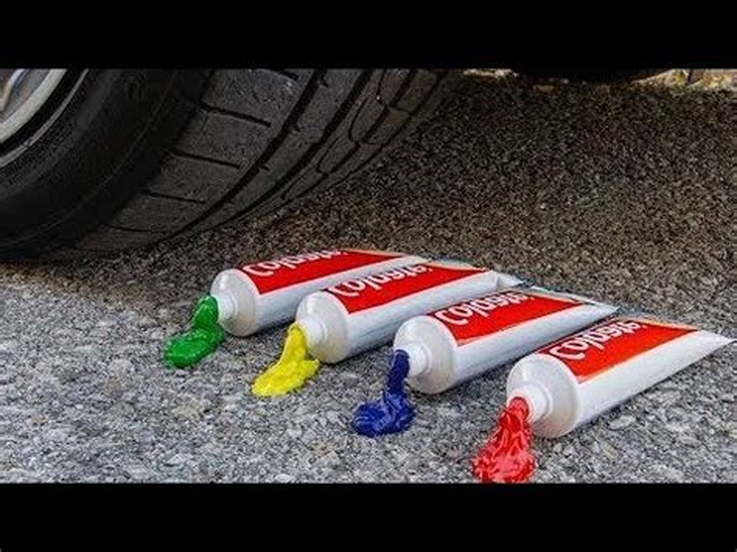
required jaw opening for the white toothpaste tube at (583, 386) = 4.2 cm
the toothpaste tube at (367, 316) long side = 16.3 cm
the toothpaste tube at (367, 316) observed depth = 100.3 cm
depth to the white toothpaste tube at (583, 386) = 91.5 cm
